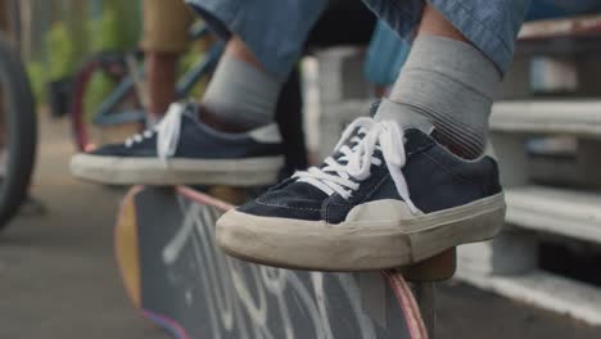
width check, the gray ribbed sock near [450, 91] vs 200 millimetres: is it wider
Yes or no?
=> No
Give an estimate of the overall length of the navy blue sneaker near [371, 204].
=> around 268 millimetres
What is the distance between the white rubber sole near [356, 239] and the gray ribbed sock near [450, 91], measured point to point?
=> approx 199 millimetres
